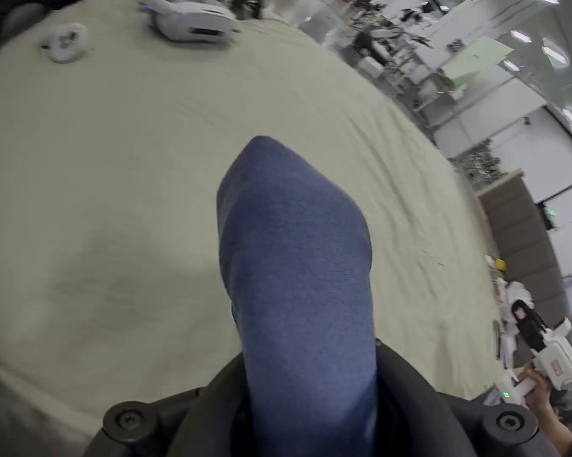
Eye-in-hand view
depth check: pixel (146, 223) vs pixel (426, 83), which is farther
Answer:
pixel (426, 83)
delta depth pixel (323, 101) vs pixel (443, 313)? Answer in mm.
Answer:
104
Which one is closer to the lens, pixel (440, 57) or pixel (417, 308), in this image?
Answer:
pixel (417, 308)
